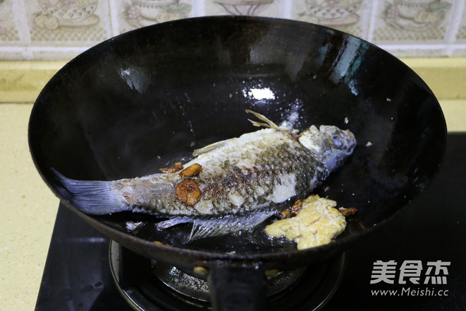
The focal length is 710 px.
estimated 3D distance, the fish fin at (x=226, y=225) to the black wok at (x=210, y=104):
15.2 centimetres
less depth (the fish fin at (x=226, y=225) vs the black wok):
The fish fin
